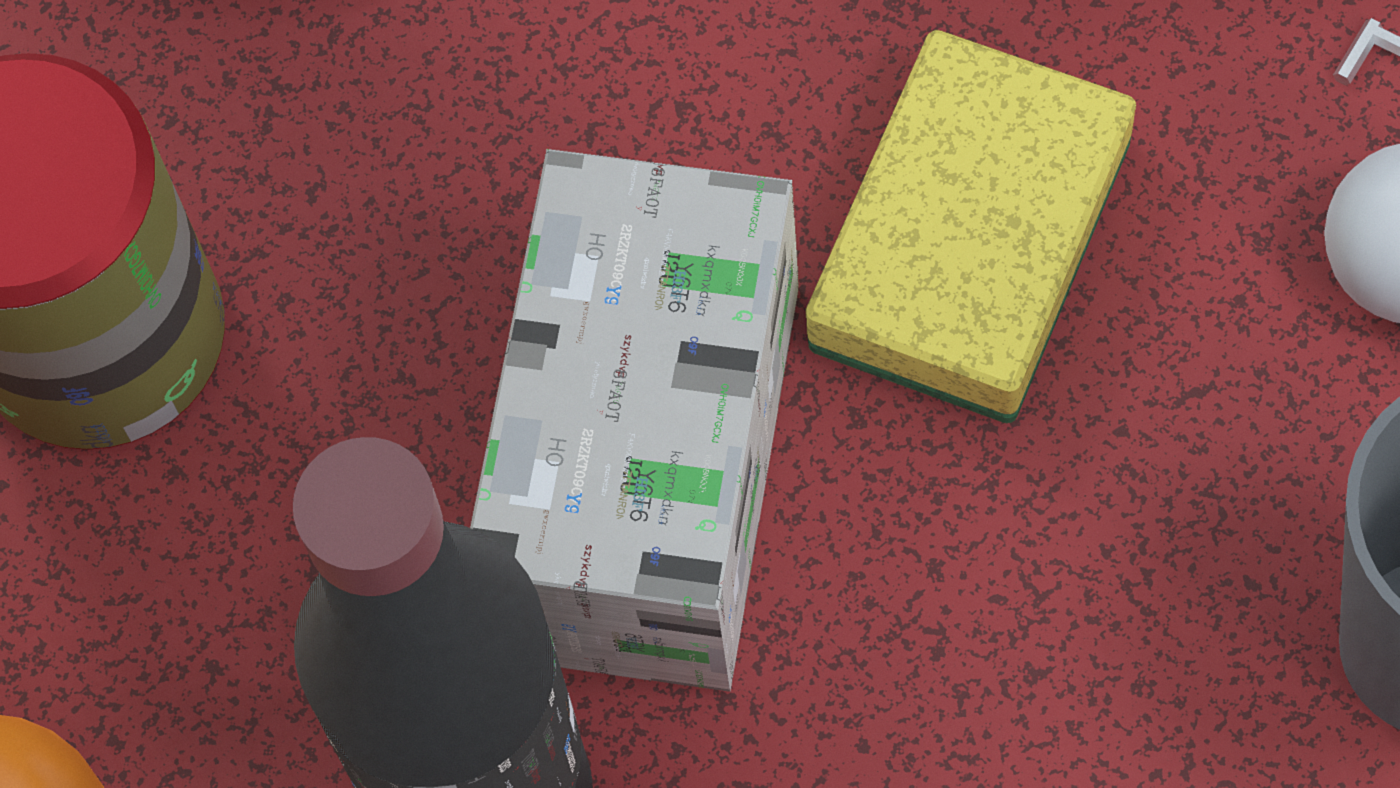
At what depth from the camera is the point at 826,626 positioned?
0.947 meters

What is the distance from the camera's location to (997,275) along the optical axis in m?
0.955

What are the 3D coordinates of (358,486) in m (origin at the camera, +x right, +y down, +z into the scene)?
(-0.072, 0.020, 0.722)

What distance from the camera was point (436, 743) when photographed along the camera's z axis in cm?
79.1

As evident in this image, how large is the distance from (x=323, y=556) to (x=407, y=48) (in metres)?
0.336

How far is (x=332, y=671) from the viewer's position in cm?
78.2

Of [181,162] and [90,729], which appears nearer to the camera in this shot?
[90,729]

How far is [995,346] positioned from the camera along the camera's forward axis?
3.106 feet

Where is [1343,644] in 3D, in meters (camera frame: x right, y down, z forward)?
(0.174, 0.068, 0.919)

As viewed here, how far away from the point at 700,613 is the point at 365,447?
176mm

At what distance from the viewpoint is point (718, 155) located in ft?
3.293

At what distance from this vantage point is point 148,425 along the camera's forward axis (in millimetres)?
969

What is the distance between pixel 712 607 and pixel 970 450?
12.3 centimetres

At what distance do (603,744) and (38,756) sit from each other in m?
0.154

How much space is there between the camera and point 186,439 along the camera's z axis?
38.52 inches

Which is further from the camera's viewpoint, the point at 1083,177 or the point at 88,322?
the point at 1083,177
